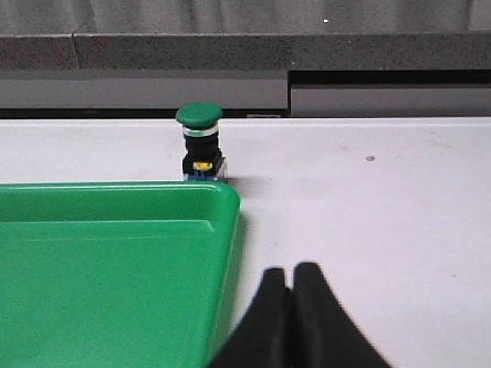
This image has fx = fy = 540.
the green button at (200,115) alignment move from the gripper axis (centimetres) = left by 7.5, down by 5.0
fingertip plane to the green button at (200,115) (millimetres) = 322
